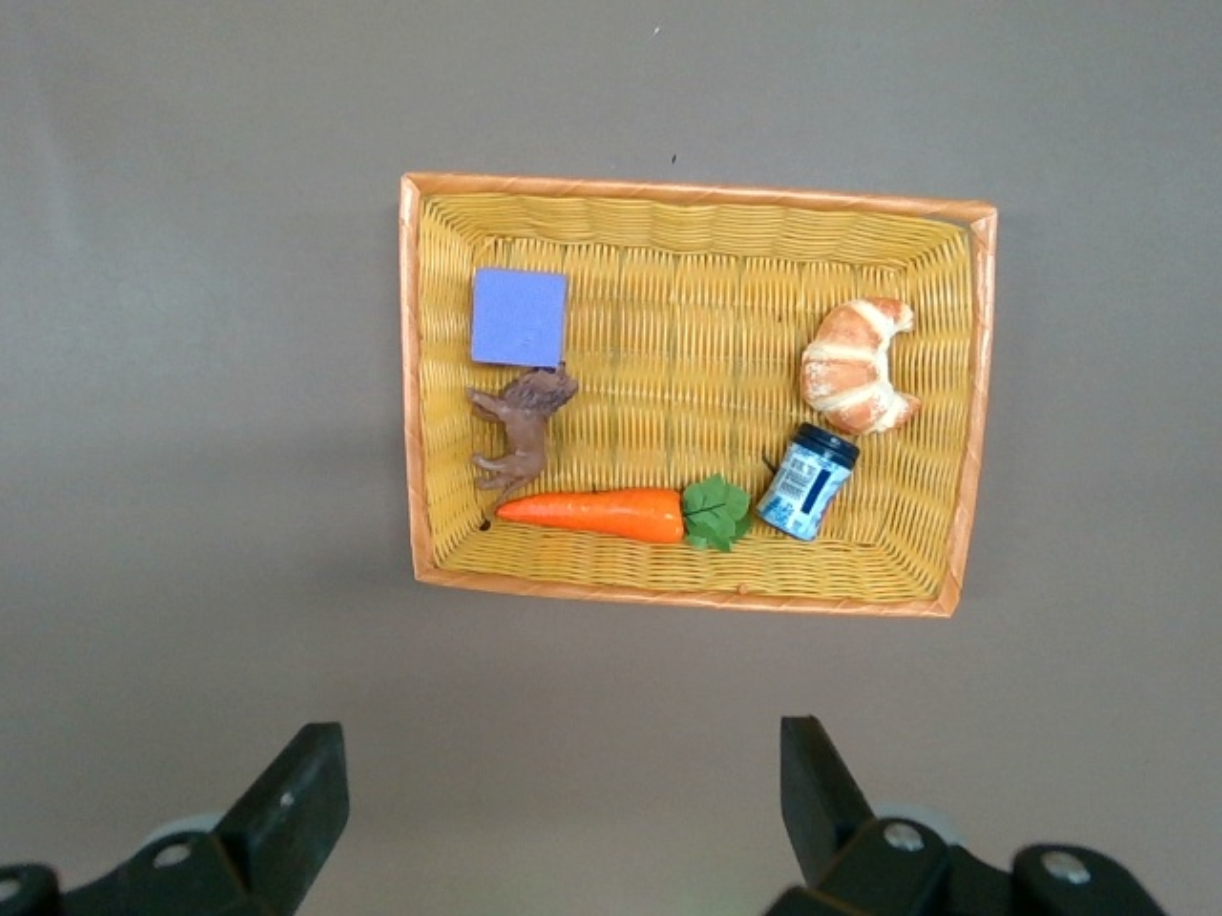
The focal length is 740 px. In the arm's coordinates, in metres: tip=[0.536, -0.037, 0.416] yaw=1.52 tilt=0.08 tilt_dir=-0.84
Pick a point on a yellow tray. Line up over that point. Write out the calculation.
Yellow tray: at (688, 212)
Spot straight below the gripper: (625, 448)
Offset right in the picture ≈ 0.045 m
Offset up in the picture ≈ 0.165 m
Picture right, in the arm's axes = (cos(yaw), sin(yaw)) = (cos(1.52), sin(1.52)) = (0.051, 0.999)
Picture up, in the arm's axes = (-sin(yaw), cos(yaw)) = (-0.999, 0.051)
Move = offset right · picture right + offset up · picture up = 0.045 · (0.051, 0.999) + 0.165 · (-0.999, 0.051) = (-0.163, 0.053) m
New position = tip + move = (0.536, -0.037) + (-0.163, 0.053) = (0.373, 0.016) m
Length of the move = √((-0.163)² + 0.053²) = 0.171 m
Lined up before moving (within 0.02 m)? 0.171 ≥ 0.02, so no
